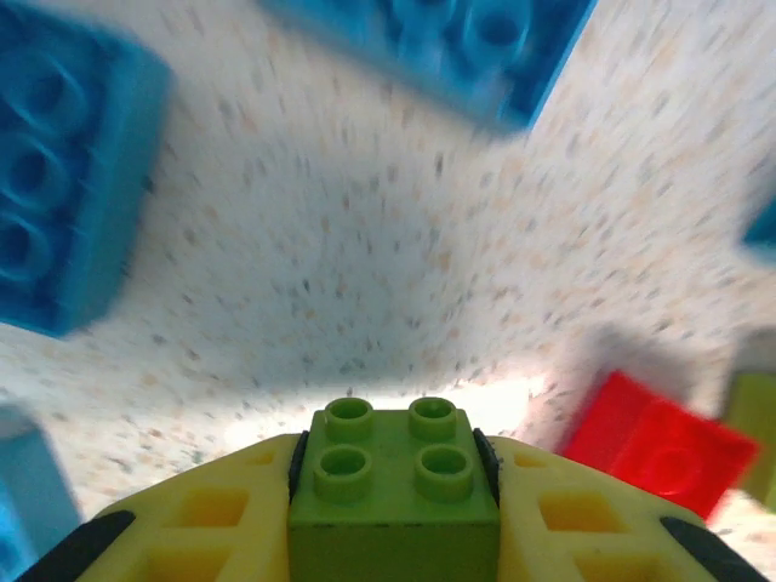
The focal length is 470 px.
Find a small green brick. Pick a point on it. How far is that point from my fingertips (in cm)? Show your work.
Where the fingertips would meet: pixel (394, 463), depth ≈ 9.3 cm
Small green brick: pixel (394, 503), depth ≈ 6.7 cm
Ahead = object depth − fingertip depth = 6.7 − 9.3 = -2.6 cm
Right of the fingertips ≈ 0.0 cm
Down from the fingertips ≈ -0.4 cm
Straight-line distance = √(ahead² + right² + down²) = √((-2.6)² + 0.0² + (-0.4)²) = 2.6 cm
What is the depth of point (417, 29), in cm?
9.4
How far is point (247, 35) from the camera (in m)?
0.11
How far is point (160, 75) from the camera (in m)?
0.10
